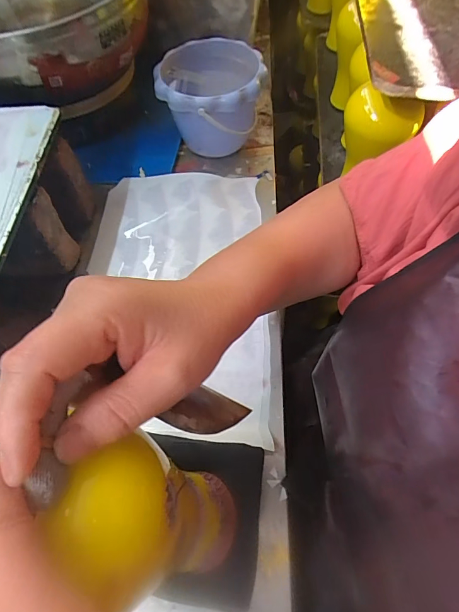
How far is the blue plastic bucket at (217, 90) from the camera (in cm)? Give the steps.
Endpoints: (210, 38), (210, 158)
Actual span ≈ 18.5 cm
Span in pixels = 158 − 38 = 120 px
Focal length ≈ 370 px
Depth = focal length × actual span ÷ span in pixels = 370 × 18.5 ÷ 120 = 57.0 cm
